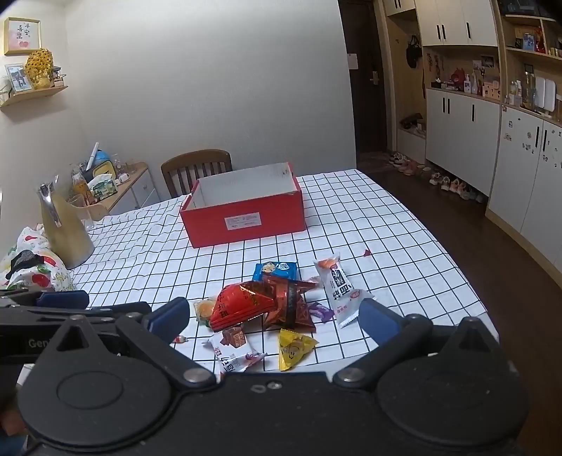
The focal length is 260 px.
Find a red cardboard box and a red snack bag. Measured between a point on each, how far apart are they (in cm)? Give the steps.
Red cardboard box: at (250, 203), depth ~ 54.7 cm
Red snack bag: at (244, 301), depth ~ 37.3 cm
Difference across the image ~ 16.7 cm
Depth difference = 54.7 - 37.3 = 17.4 cm
Total distance = sqrt(difference across the image**2 + depth difference**2) = sqrt(16.7**2 + 17.4**2) = 24.1 cm
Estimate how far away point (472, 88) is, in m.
1.578
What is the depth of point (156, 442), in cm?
3.4
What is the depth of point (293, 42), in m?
1.109
